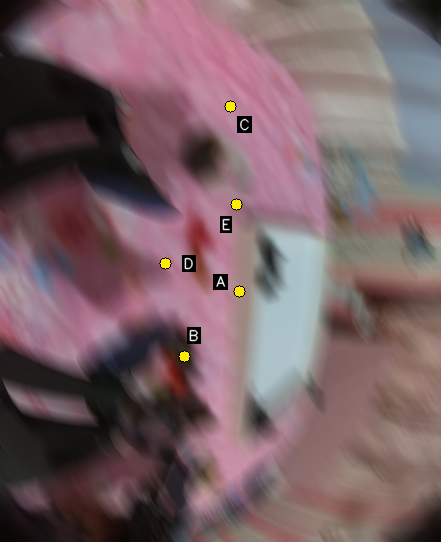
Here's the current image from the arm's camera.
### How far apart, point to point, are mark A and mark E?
3.8 inches.

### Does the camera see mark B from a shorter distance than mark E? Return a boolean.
True

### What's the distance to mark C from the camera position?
7.4 inches.

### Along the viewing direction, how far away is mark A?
8.8 inches.

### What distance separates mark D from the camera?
6.6 inches.

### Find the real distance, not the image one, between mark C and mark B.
10.7 inches.

